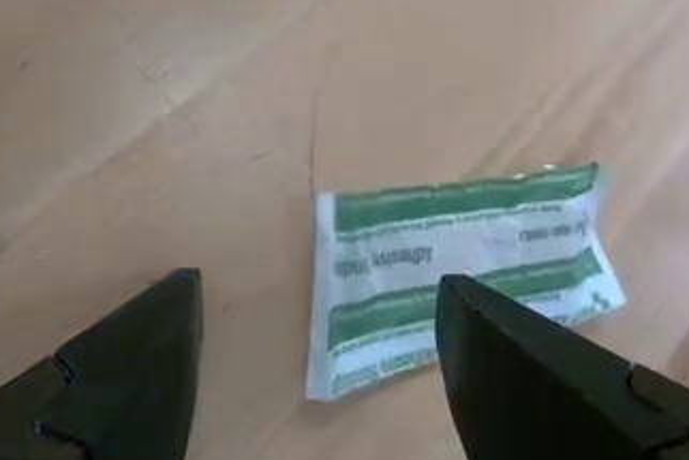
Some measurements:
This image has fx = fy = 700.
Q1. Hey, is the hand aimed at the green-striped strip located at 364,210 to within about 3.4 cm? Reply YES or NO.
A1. YES

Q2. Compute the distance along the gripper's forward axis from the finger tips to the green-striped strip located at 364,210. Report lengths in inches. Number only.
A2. 0.6

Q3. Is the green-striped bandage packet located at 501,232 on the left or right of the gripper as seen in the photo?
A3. right

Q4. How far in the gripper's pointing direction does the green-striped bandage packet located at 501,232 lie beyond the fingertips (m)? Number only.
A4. 0.030

